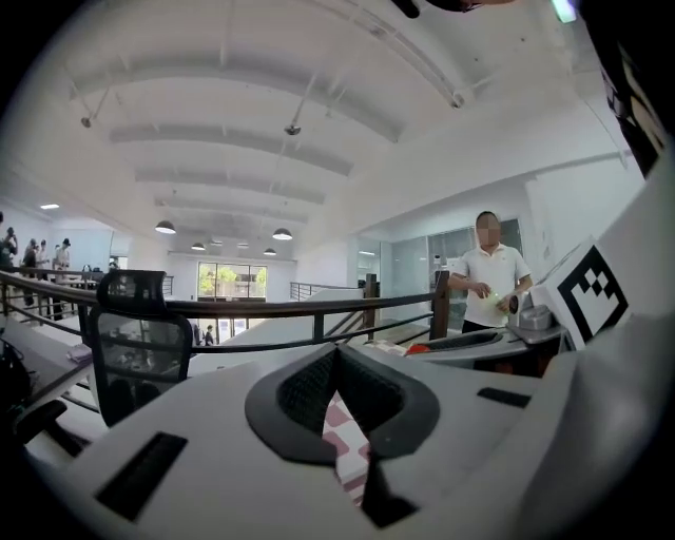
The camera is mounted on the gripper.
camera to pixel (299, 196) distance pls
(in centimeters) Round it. 447
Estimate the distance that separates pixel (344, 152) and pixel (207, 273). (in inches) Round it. 271
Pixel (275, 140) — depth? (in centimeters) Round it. 261
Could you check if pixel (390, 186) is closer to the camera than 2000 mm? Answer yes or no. No.
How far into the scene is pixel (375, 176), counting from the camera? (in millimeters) 2846
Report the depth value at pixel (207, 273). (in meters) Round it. 5.74
